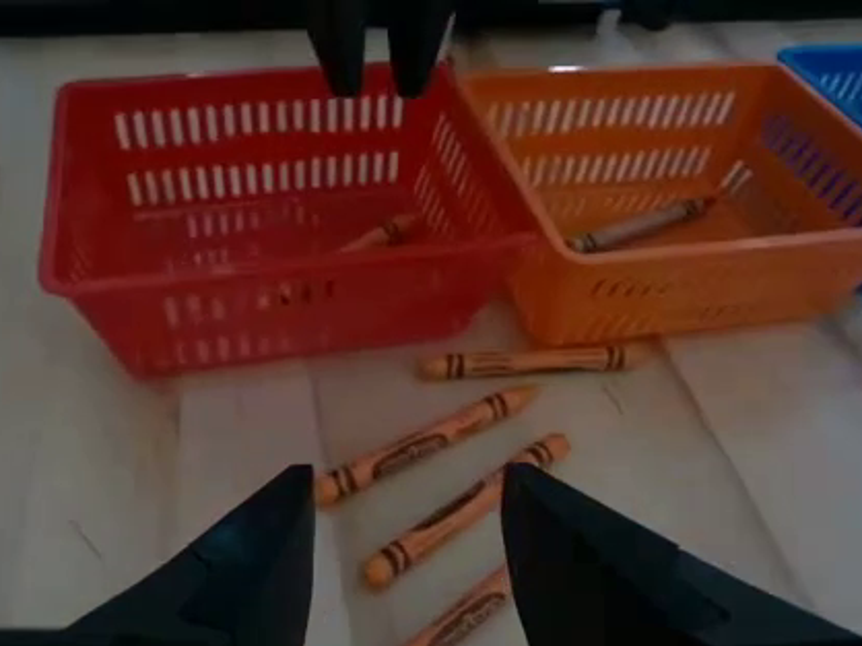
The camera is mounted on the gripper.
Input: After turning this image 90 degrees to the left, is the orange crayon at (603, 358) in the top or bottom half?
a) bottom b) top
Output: b)
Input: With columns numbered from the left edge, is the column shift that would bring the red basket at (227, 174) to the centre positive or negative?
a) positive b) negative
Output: a)
